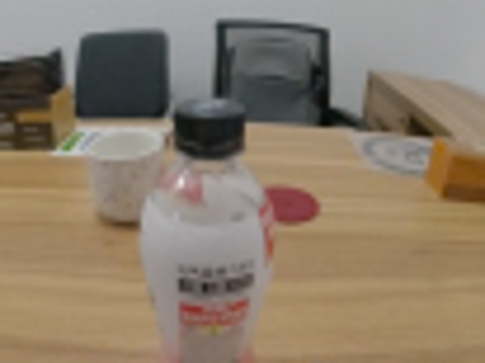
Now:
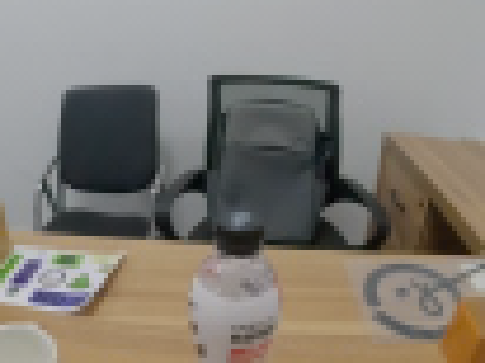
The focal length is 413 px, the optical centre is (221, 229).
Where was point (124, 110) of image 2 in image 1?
[137, 52]
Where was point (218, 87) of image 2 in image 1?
[223, 30]
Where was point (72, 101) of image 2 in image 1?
[88, 46]
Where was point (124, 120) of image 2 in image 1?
[137, 60]
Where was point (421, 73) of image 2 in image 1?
[400, 24]
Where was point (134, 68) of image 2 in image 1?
[143, 17]
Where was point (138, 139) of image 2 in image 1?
[150, 76]
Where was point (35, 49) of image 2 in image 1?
[49, 3]
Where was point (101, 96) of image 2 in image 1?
[116, 40]
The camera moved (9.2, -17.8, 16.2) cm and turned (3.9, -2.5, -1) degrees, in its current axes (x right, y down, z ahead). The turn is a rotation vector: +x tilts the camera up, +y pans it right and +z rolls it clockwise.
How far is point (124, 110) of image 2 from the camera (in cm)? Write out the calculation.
Match in image 1: (137, 52)
Lens distortion: too large to triangulate
Depth by eye ≈ 139.3 cm
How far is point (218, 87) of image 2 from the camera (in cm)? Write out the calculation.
Match in image 1: (223, 30)
Lens distortion: too large to triangulate
Depth by eye ≈ 126.0 cm
